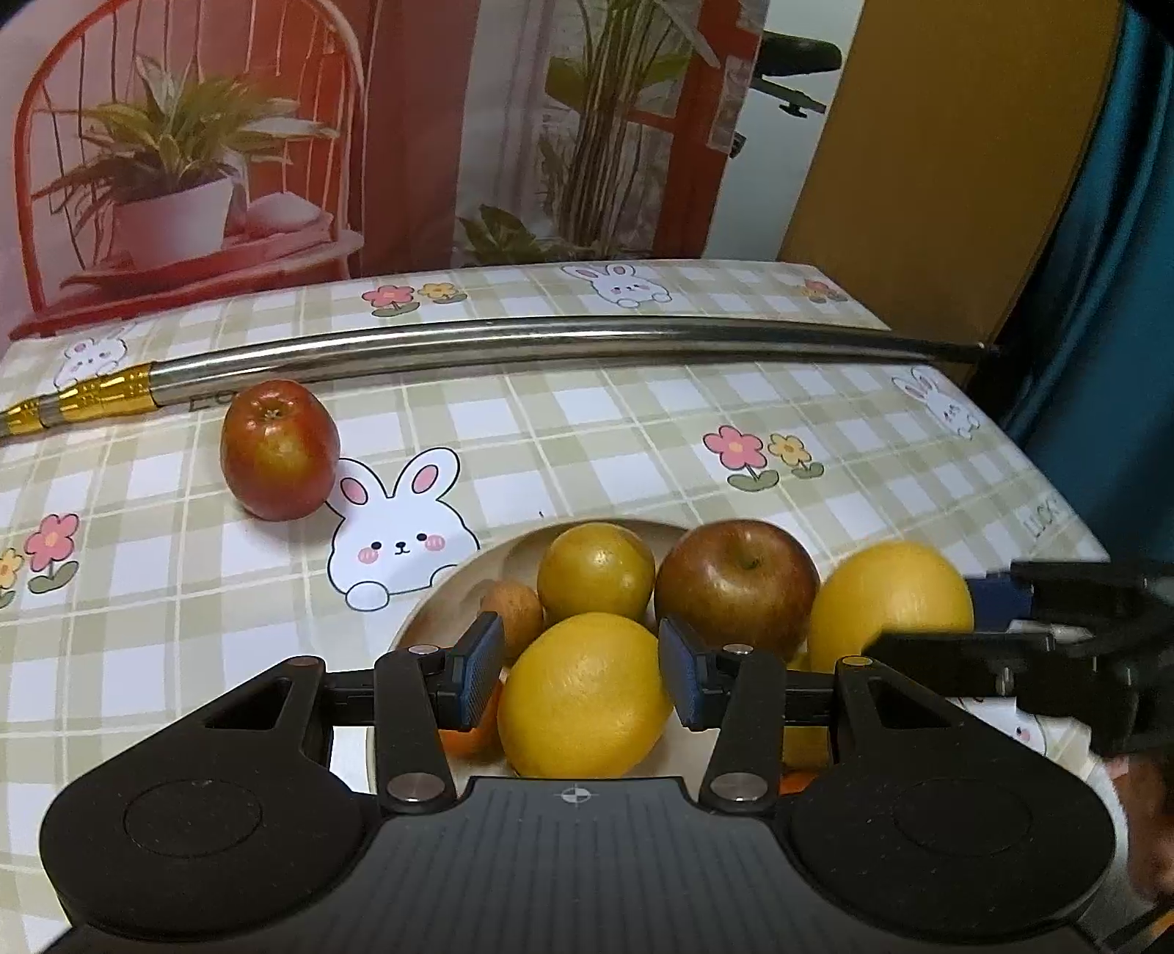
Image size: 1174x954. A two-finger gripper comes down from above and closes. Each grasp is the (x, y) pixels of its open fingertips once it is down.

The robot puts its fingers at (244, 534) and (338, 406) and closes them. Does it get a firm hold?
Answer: Yes

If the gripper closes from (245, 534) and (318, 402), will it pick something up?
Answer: Yes

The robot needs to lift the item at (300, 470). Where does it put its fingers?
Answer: [[205, 488], [360, 435]]

